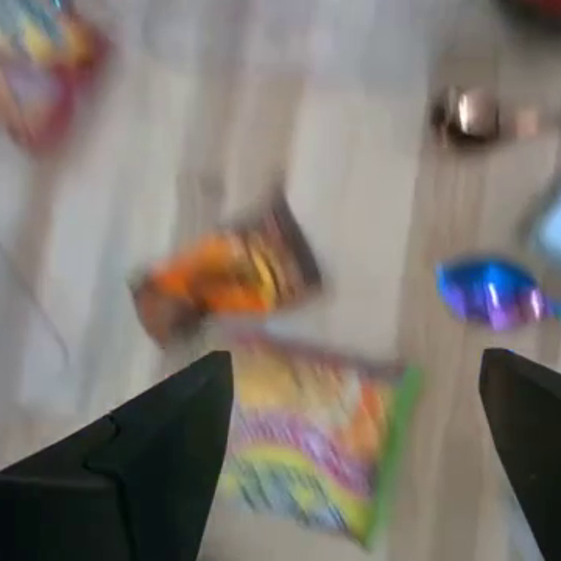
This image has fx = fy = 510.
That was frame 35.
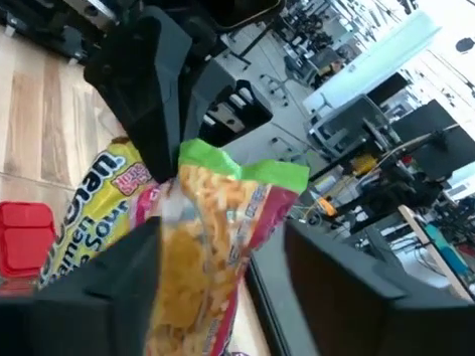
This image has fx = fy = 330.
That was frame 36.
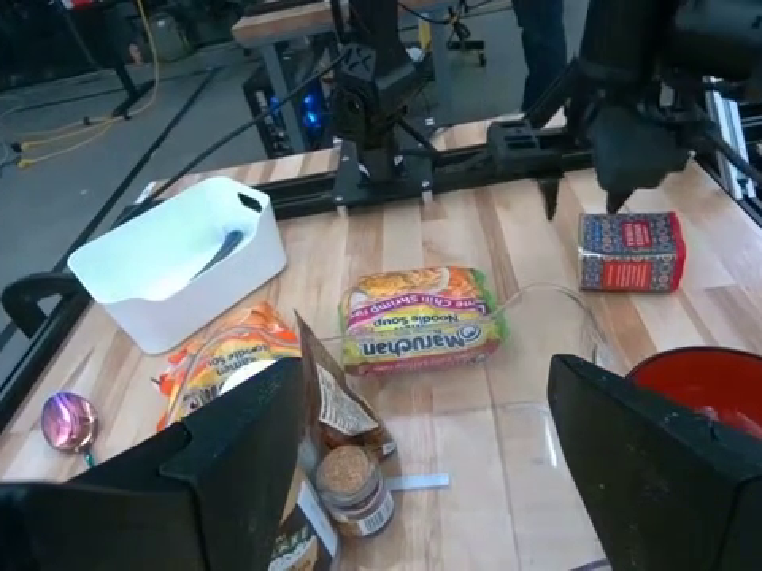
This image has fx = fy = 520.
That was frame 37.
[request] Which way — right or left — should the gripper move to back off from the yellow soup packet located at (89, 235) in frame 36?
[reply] Right.
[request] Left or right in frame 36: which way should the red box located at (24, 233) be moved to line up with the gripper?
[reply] Right.
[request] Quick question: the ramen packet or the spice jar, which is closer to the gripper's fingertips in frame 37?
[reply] The spice jar.
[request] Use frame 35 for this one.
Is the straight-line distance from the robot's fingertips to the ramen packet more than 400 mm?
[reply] No.
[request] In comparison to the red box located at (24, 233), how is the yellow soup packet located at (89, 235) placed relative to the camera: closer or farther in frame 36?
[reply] Closer.
